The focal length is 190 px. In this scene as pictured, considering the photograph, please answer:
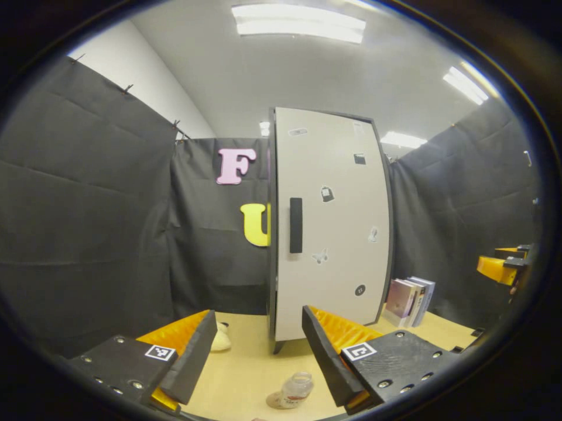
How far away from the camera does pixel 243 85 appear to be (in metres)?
1.882

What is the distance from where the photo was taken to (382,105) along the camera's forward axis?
1.997 metres

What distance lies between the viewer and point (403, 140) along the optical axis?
8.609ft

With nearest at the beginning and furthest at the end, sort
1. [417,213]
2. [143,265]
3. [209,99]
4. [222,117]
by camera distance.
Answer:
[143,265]
[417,213]
[209,99]
[222,117]

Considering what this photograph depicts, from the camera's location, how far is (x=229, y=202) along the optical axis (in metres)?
1.202

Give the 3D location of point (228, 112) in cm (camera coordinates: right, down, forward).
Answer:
(-78.6, -178.6, 252.1)

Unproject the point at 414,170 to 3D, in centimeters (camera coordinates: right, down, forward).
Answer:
(122.0, -40.6, 134.8)

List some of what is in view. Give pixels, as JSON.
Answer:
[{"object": "coaster", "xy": [274, 401]}, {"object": "wooden table", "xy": [243, 374]}, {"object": "bottle", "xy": [295, 390]}, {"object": "cabinet door", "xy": [331, 228]}]

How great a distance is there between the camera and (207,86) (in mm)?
1806

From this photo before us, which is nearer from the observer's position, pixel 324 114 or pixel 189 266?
pixel 324 114

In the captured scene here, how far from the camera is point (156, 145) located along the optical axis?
98.9cm

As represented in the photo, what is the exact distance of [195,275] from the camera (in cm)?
100.2

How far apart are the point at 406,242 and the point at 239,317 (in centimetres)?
128.9

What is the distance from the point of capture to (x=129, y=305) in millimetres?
597

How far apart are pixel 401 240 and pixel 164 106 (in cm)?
257.0

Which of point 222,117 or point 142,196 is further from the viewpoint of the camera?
point 222,117

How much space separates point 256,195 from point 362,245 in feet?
2.940

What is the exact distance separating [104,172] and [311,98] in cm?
260.4
